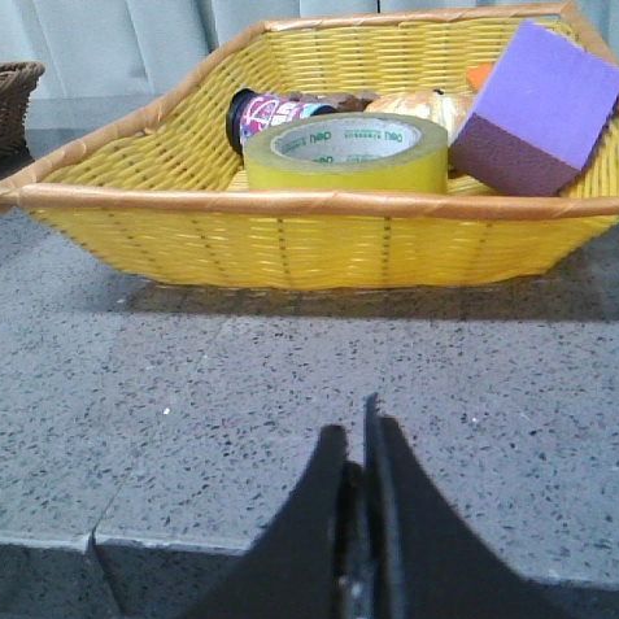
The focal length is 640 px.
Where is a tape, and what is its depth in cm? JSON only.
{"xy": [345, 149], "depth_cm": 39.1}
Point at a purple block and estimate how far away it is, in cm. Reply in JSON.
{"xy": [527, 136], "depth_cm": 31.0}
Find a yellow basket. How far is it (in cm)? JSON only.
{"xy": [216, 240], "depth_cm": 29.2}
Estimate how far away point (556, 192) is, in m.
0.339
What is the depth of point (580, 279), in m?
0.308
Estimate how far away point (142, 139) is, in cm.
40.1
